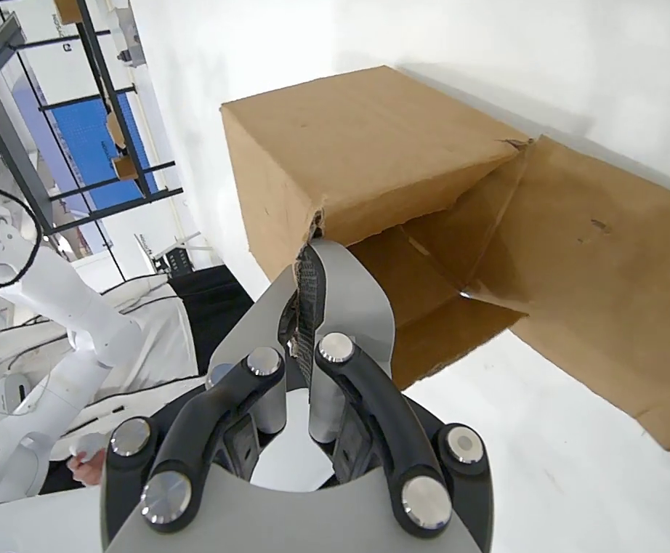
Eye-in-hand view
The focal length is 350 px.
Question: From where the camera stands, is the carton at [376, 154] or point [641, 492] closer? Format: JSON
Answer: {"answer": "carton at [376, 154]"}

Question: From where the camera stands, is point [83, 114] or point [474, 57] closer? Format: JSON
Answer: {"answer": "point [474, 57]"}

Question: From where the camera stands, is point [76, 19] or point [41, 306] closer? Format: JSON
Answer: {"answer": "point [41, 306]"}

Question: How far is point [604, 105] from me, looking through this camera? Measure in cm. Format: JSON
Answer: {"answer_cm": 10}

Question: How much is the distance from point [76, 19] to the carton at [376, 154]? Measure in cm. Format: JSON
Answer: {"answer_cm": 156}

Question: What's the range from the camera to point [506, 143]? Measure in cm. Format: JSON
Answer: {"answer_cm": 12}

